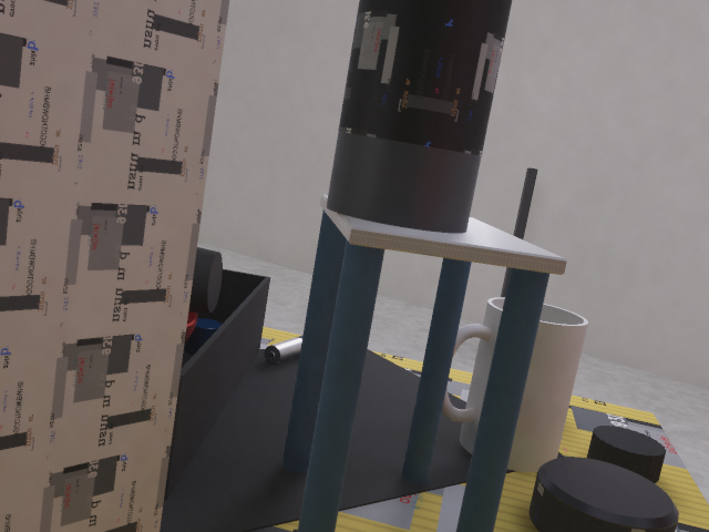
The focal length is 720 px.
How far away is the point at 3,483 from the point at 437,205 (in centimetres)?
21.8

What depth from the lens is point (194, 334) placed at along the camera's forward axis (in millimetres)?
648

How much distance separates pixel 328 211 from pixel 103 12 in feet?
0.619

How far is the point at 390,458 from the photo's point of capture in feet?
1.694

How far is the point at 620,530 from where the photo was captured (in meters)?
0.411

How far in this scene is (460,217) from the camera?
0.364 metres

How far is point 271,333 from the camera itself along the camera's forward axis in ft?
2.561

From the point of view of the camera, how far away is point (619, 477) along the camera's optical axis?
1.530 feet

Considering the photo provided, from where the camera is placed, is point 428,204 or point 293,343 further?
point 293,343

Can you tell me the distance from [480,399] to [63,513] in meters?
0.333

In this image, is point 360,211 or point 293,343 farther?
point 293,343

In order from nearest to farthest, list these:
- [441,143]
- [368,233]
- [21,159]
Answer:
[21,159] → [368,233] → [441,143]

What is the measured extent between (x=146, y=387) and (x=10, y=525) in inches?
2.72

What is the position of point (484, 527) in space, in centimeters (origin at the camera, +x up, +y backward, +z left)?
(-13.1, -36.4, -6.6)

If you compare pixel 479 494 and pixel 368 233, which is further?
pixel 479 494

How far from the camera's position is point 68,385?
27.1 centimetres

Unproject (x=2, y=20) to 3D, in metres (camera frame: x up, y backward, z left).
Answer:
(0.076, -0.224, 0.109)

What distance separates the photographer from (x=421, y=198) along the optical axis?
0.348 meters

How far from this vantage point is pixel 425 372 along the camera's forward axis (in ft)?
1.558

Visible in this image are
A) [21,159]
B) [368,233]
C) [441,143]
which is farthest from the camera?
[441,143]

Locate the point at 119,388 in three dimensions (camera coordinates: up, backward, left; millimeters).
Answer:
(-49, -288, 94)

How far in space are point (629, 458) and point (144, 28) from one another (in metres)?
0.464

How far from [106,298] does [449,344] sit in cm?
25.2
